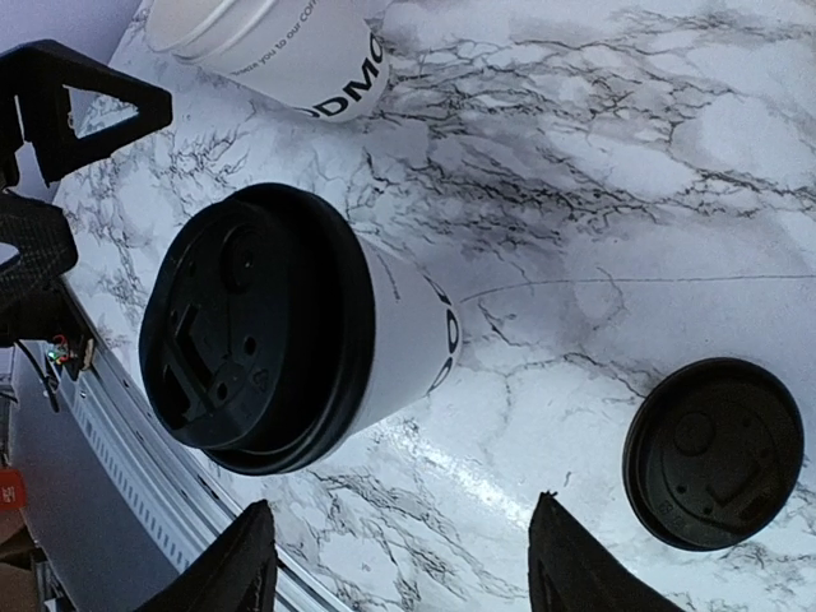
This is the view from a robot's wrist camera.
**The gripper is over the black lid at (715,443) and must go to the lidless white cup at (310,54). Which way across the image should it move, right or left?**
left

**If the camera panned right, would the black lid's distance from the centre of the view grow?**
no

**Nudging the lidless white cup sideways with fingers on its left side in the camera's view: toward the gripper or away from the gripper?**
toward the gripper

